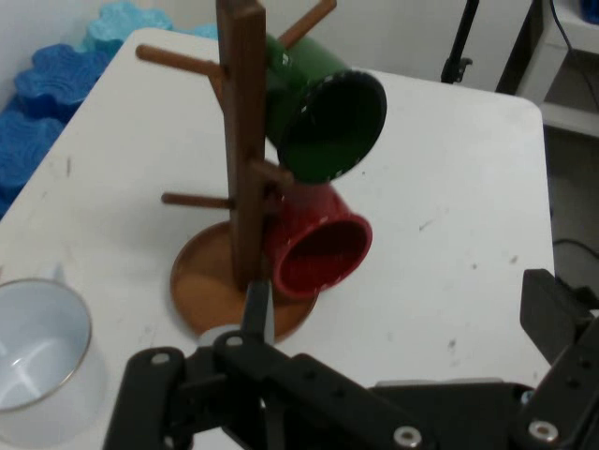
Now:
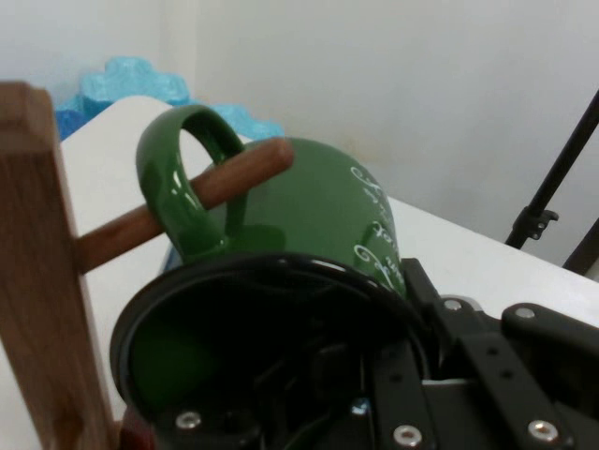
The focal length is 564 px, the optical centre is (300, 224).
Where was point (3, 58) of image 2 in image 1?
[29, 20]
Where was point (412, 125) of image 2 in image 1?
[348, 15]
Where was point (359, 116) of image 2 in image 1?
hidden
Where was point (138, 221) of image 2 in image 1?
[282, 45]
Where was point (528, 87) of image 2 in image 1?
out of view
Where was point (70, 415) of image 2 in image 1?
[253, 153]
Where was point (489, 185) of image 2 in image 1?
[419, 54]
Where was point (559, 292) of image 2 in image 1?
[477, 106]
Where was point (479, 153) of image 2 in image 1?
[406, 28]
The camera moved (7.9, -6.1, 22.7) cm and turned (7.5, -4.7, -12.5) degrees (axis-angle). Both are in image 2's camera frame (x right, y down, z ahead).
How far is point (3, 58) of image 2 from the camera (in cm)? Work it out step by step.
In image 1: (29, 20)
Lens distortion: small
Corrected for the turn = (29, 20) rotated by (-7.5, 4.7, 12.5) degrees = (132, 60)
Disparity in x = 132 - 3 = 129 px
Pixels from centre = 132 - 300 = -168 px
Depth = (focal length * move right - pixels from centre * move ahead) / disparity = (564 * 7.9 - (-168) * 22.7) / 129 = (4455.6 - (-3813.6)) / 129 = 8269.2 / 129 = 64.1 cm
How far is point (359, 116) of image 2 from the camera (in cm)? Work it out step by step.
In image 1: hidden, so can't triangulate
Depth ≈ 102.9 cm
